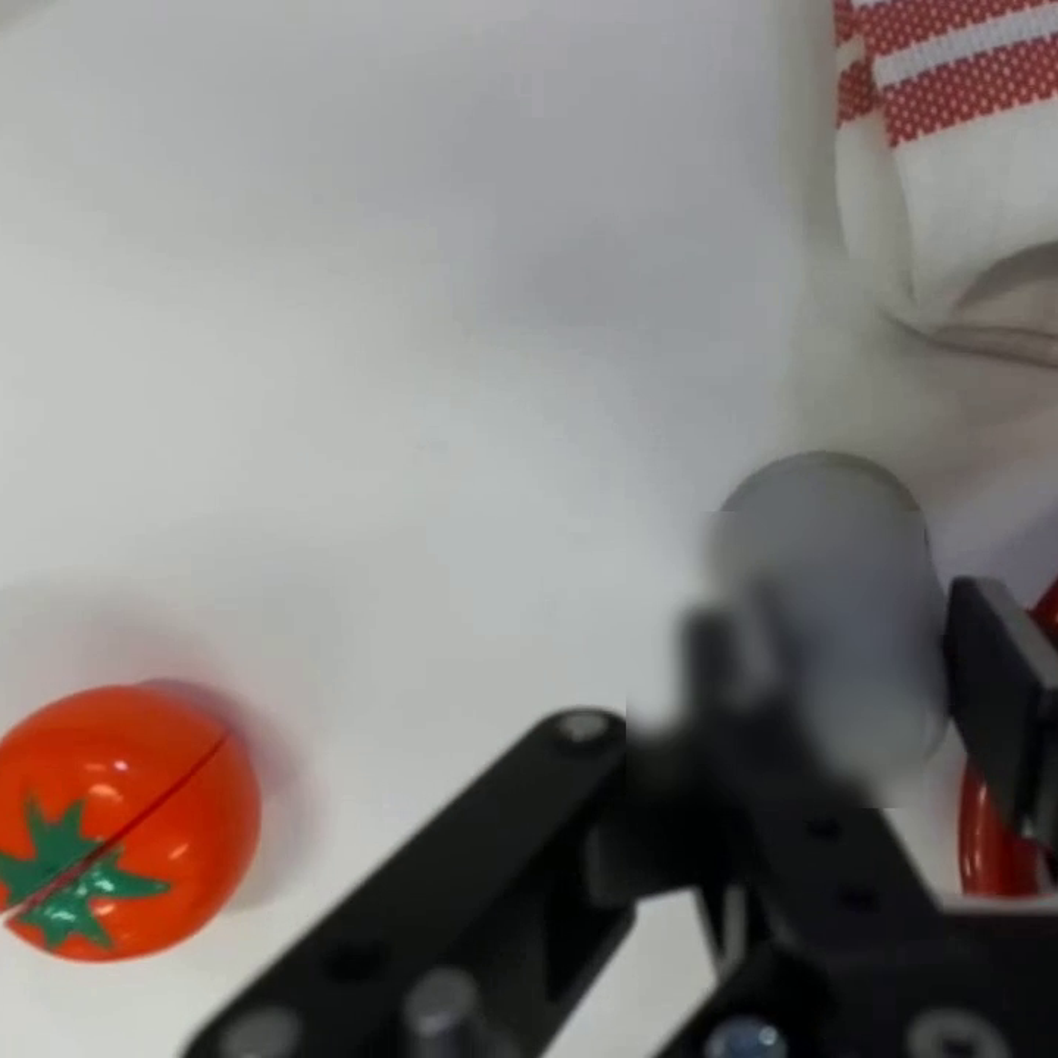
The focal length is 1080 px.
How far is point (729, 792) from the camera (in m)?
0.111
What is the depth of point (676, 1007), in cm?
27.6
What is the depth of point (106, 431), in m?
0.236
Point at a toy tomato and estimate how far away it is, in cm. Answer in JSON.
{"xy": [113, 823], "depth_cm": 21.6}
